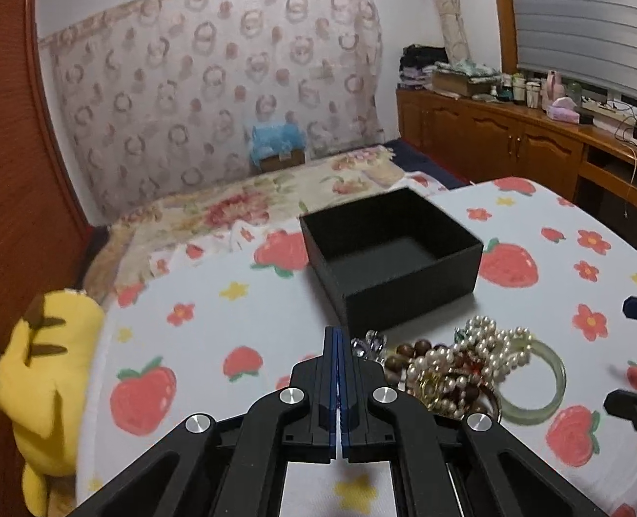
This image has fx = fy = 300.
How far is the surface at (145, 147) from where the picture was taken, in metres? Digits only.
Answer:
1.698
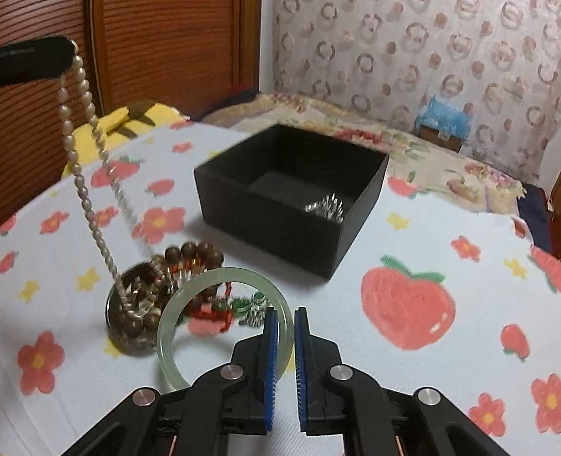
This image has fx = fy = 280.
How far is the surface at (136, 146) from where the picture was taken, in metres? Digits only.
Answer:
0.400
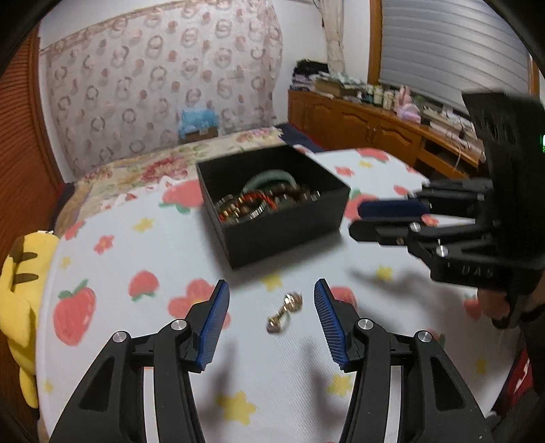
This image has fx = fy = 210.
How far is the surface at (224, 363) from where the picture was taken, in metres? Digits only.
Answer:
0.130
